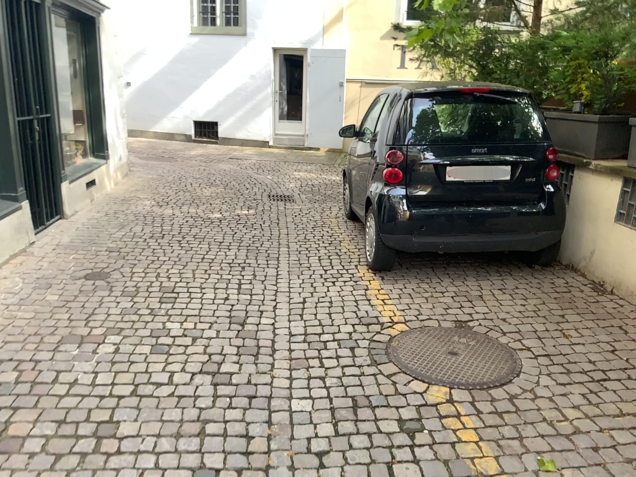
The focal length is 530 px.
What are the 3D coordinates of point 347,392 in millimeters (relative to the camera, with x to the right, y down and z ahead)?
(177, 774, 2656)

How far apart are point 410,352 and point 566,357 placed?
86cm

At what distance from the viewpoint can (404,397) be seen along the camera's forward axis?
2609 mm

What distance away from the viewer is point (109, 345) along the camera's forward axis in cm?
302

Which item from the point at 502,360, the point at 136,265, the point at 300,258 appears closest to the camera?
the point at 502,360

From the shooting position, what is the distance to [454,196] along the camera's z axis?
13.7 feet

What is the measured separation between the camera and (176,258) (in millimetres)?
4609

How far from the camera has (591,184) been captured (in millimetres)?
4168

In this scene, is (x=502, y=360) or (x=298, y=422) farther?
(x=502, y=360)

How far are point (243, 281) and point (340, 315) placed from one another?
3.18 feet

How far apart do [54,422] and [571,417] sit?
7.62ft

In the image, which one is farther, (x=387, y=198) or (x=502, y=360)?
(x=387, y=198)

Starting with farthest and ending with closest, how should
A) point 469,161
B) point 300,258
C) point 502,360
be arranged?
point 300,258 → point 469,161 → point 502,360

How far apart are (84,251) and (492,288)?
3448mm

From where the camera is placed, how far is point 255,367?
2.88 metres

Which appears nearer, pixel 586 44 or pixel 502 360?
pixel 502 360

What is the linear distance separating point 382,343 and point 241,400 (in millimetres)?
1001

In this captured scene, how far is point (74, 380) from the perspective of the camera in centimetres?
264

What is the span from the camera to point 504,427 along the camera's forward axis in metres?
2.36

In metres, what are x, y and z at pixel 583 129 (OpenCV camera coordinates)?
(2.22, -0.90, 4.33)

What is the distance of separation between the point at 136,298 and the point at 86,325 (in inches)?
19.5

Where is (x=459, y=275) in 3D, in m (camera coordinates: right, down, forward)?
(1.20, 0.30, 4.30)

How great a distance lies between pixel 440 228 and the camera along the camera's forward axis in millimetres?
4078
